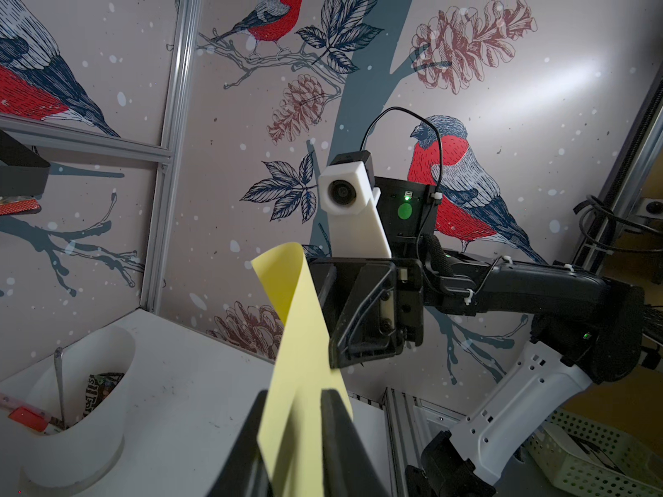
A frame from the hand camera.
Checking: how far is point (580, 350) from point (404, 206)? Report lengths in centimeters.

I get 30.7 centimeters.

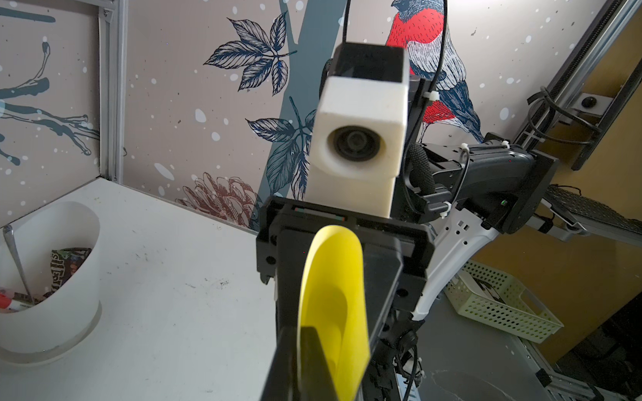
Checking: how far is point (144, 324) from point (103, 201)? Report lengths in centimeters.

I get 35.9 centimeters.

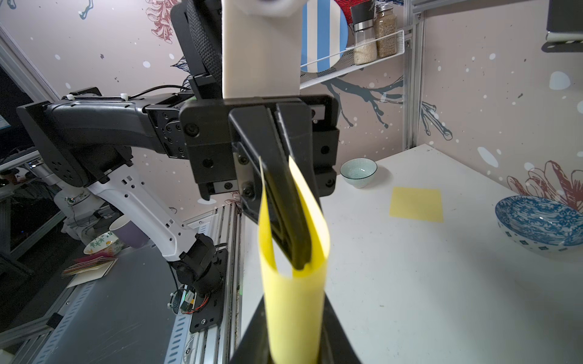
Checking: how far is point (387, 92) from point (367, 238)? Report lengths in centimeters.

I get 49.7 centimeters.

